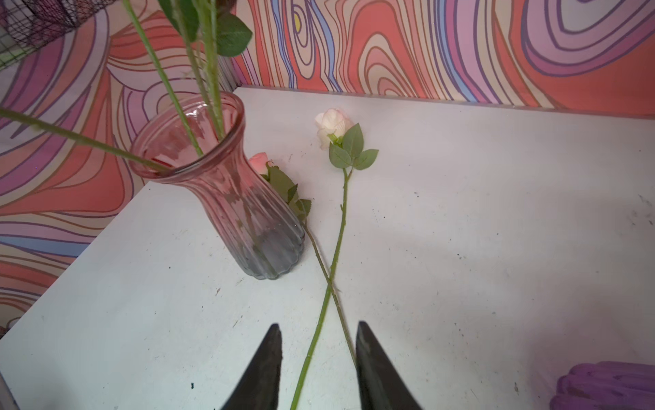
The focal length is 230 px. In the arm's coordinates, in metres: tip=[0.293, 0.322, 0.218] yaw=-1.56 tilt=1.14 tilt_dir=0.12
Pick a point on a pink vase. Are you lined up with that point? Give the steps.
Pink vase: at (258, 227)
Where the gripper would land if lowered straight down: (353, 371)
Error right in the image ~ -0.081 m
Error up in the image ~ 0.117 m
Image right, in the arm's axes = (cos(yaw), sin(yaw)) = (cos(-1.56), sin(-1.56)) = (0.011, -1.000)
Image up, in the arm's axes = (-sin(yaw), cos(yaw)) = (1.000, 0.011)
Move = error right * image right + error up * image up = -0.081 * (0.011, -1.000) + 0.117 * (1.000, 0.011) = (0.116, 0.082) m
New position = tip + move = (0.293, 0.322) + (0.116, 0.082) = (0.409, 0.404) m
Distance to move = sqrt(0.116**2 + 0.082**2) = 0.142 m
Lined up (within 0.02 m)? 0.142 >= 0.02, so no
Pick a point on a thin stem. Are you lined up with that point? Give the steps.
Thin stem: at (331, 285)
Where the gripper would land if lowered straight down: (353, 371)
Error right in the image ~ -0.019 m
Error up in the image ~ 0.088 m
Image right, in the arm's axes = (cos(yaw), sin(yaw)) = (cos(-1.56), sin(-1.56)) = (0.011, -1.000)
Image up, in the arm's axes = (-sin(yaw), cos(yaw)) = (1.000, 0.011)
Move = error right * image right + error up * image up = -0.019 * (0.011, -1.000) + 0.088 * (1.000, 0.011) = (0.088, 0.020) m
New position = tip + move = (0.293, 0.322) + (0.088, 0.020) = (0.381, 0.342) m
Distance to move = sqrt(0.088**2 + 0.020**2) = 0.090 m
Lined up (within 0.02 m)? 0.090 >= 0.02, so no
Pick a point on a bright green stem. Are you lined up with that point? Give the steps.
Bright green stem: at (187, 128)
Where the gripper would land if lowered straight down: (353, 371)
Error right in the image ~ -0.117 m
Error up in the image ~ 0.165 m
Image right, in the arm's axes = (cos(yaw), sin(yaw)) = (cos(-1.56), sin(-1.56)) = (0.011, -1.000)
Image up, in the arm's axes = (-sin(yaw), cos(yaw)) = (1.000, 0.011)
Move = error right * image right + error up * image up = -0.117 * (0.011, -1.000) + 0.165 * (1.000, 0.011) = (0.164, 0.119) m
New position = tip + move = (0.293, 0.322) + (0.164, 0.119) = (0.457, 0.441) m
Distance to move = sqrt(0.164**2 + 0.119**2) = 0.203 m
Lined up (within 0.02 m)? 0.203 >= 0.02, so no
